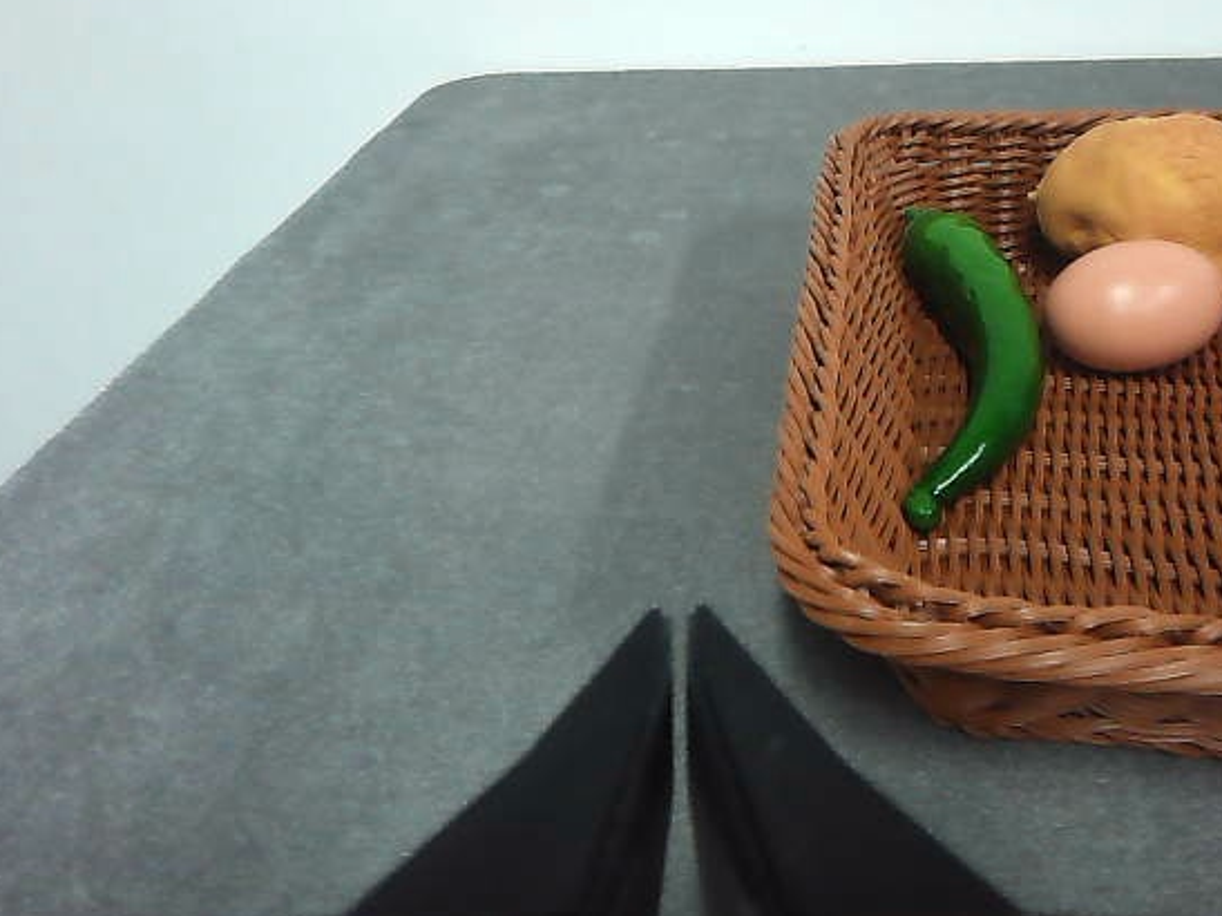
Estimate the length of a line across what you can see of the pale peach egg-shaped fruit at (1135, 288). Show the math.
Real span ≈ 4.3 cm
Endpoints: (1135, 242), (1135, 371)
Apparent span = 371 − 242 = 129 px
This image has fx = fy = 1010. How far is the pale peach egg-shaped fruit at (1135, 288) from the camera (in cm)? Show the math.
Depth = focal length × real span ÷ apparent span = 1010 × 4.3 ÷ 129 = 33.7 cm
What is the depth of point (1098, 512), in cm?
29.3
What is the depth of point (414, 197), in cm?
55.7
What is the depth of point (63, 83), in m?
0.756
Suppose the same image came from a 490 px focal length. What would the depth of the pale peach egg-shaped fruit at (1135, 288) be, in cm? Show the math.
Depth = focal length × real span ÷ apparent span = 490 × 4.3 ÷ 129 = 16.3 cm
